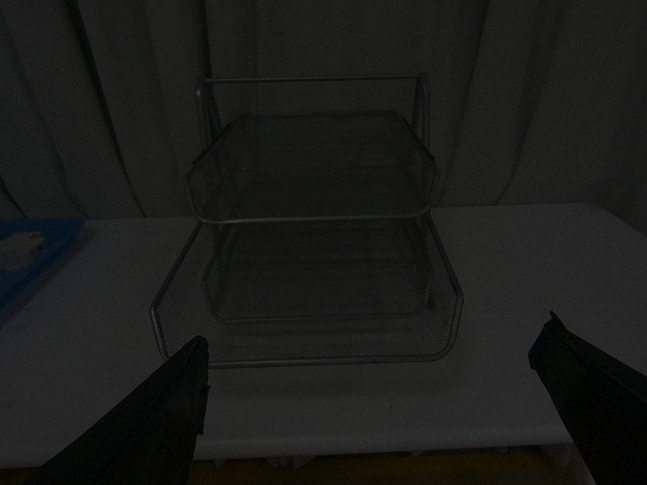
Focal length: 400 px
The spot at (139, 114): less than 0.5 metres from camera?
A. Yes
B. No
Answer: B. No
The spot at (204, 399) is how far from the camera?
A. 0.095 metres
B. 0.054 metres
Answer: A. 0.095 metres
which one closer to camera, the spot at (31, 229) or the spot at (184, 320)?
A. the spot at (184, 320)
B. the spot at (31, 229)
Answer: A. the spot at (184, 320)
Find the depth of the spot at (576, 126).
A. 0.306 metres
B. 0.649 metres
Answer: B. 0.649 metres
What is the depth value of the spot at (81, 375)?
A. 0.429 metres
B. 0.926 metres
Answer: A. 0.429 metres
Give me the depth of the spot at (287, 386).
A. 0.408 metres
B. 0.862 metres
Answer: A. 0.408 metres
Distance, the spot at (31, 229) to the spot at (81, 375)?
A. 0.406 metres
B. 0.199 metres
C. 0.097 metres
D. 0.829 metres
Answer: A. 0.406 metres
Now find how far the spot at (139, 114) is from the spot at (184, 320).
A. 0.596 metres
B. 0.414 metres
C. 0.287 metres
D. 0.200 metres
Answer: B. 0.414 metres
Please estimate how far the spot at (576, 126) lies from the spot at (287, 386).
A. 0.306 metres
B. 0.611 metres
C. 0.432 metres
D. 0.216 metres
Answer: B. 0.611 metres
